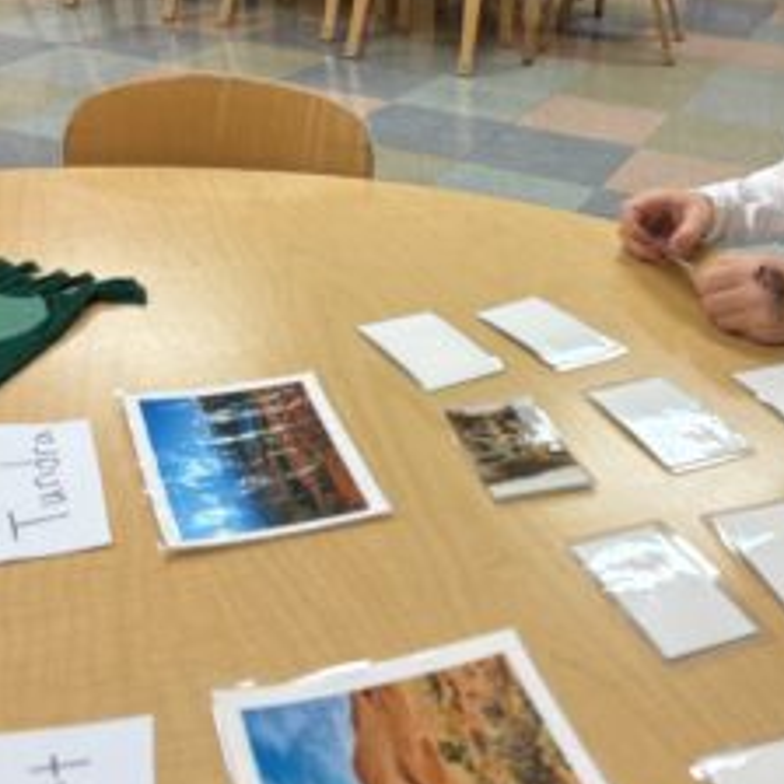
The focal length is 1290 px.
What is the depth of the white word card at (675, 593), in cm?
76.7
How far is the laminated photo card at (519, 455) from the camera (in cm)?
90.1
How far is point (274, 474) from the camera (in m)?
0.863
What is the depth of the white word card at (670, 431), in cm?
94.8
